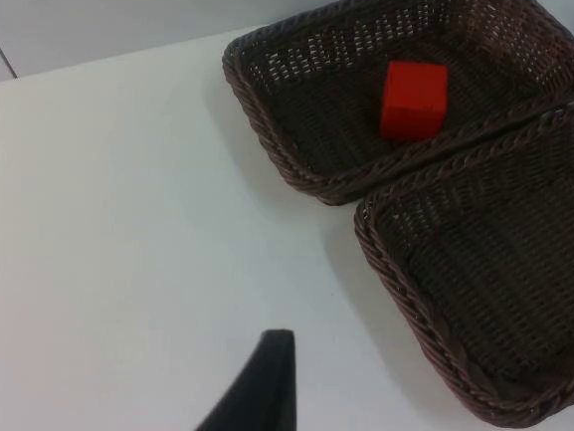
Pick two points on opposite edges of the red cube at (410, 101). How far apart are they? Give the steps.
Real size ~ 5.3 cm
Edges: (382, 98), (446, 105)
Apparent size = sqrt((446 - 382)**2 + (105 - 98)**2) = 64 px
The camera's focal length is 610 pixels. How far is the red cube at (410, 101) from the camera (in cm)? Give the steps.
Distance from the camera = focal length * real size / apparent size = 610 * 5.3 / 64 = 50.5 cm
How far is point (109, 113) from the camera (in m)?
0.603
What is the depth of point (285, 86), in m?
0.587
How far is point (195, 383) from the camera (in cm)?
45.1
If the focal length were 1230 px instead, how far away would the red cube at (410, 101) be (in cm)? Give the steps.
Distance from the camera = focal length * real size / apparent size = 1230 * 5.3 / 64 = 101.9 cm
